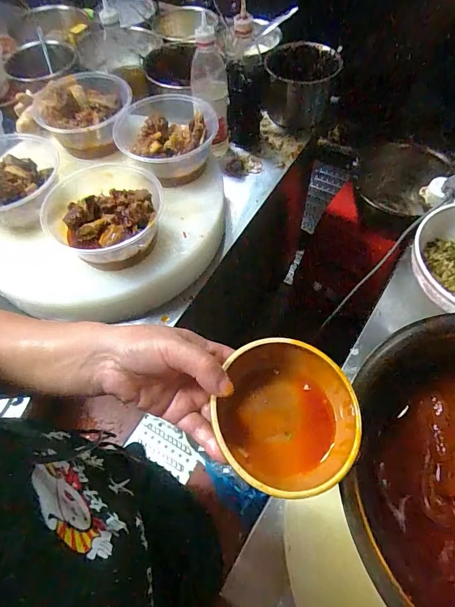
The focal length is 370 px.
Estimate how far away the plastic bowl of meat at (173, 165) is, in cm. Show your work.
Opposite edges: (112, 133), (217, 132)
Actual size ≈ 18.3 cm
Size in the image = sqrt((217 - 112)^2 + (133 - 132)^2) = 105 px
Distance from the camera = focal length * actual size / size in the image = 370 * 18.3 / 105 = 64.5 cm
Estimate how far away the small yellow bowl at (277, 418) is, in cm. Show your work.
Opposite edges: (285, 338), (285, 499)
Actual size ≈ 12.8 cm
Size in the image = 499 - 338 = 161 px
Distance from the camera = focal length * actual size / size in the image = 370 * 12.8 / 161 = 29.4 cm
